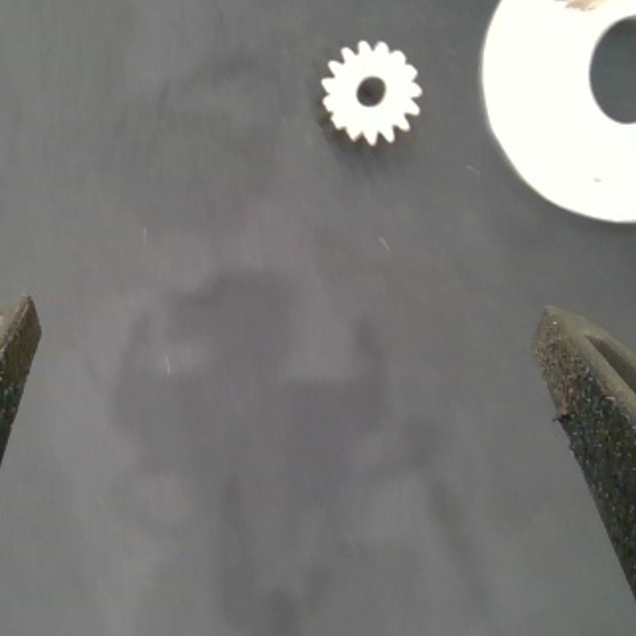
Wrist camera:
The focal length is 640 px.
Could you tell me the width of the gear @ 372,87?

4.5 cm

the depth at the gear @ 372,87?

30.4 cm

